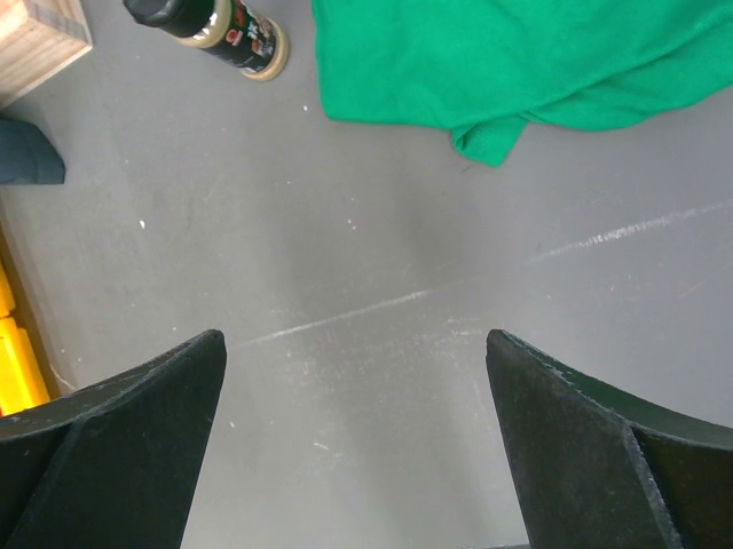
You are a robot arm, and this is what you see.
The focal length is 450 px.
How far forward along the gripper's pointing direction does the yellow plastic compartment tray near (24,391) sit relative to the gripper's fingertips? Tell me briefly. Estimated 9.3 centimeters.
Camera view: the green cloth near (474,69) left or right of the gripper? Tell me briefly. My answer: right.
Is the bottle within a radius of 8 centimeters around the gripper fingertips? no
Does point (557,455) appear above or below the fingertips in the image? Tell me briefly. In the image, point (557,455) is below the fingertips.
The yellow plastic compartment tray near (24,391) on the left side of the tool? yes
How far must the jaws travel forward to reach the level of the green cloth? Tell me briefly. Around 17.3 centimeters to go.
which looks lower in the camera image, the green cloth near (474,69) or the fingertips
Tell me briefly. The fingertips are lower in the camera image.
